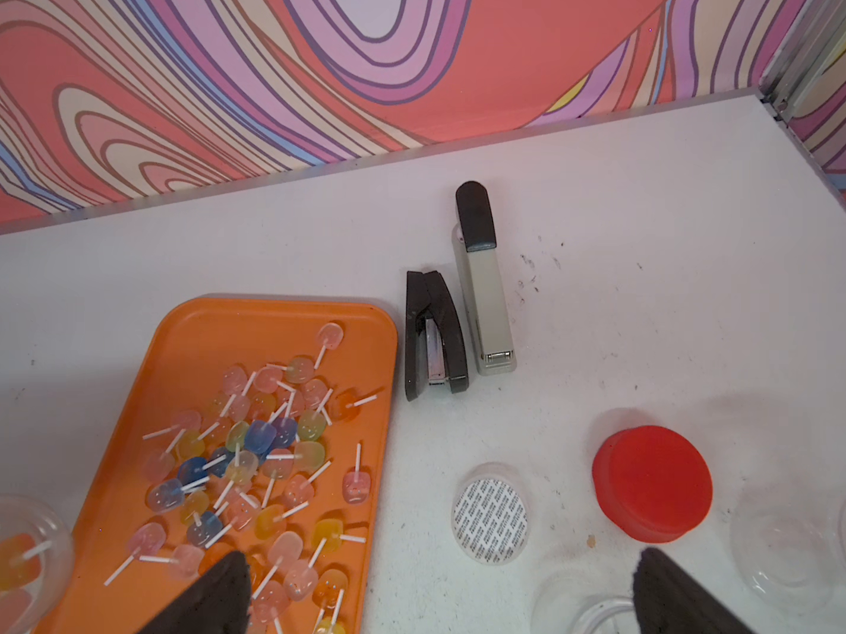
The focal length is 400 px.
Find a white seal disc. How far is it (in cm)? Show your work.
Pixel: (491, 510)
Endpoints: (453, 521), (527, 521)
Span in pixels = 527 − 453 = 74 px
Actual span ≈ 5.3 cm
Distance from the camera = focal length × actual span / span in pixels = 400 × 5.3 / 74 = 28.6 cm
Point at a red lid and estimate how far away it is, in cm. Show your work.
Pixel: (651, 482)
Endpoints: (612, 521), (691, 443)
Span in pixels = √((691 − 612)² + (521 − 443)²) = 111 px
Actual span ≈ 7.3 cm
Distance from the camera = focal length × actual span / span in pixels = 400 × 7.3 / 111 = 26.3 cm
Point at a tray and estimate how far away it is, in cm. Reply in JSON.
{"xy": [277, 316], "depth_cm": 36.8}
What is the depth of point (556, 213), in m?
0.400
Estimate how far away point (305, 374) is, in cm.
33.8
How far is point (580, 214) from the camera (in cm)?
39.7
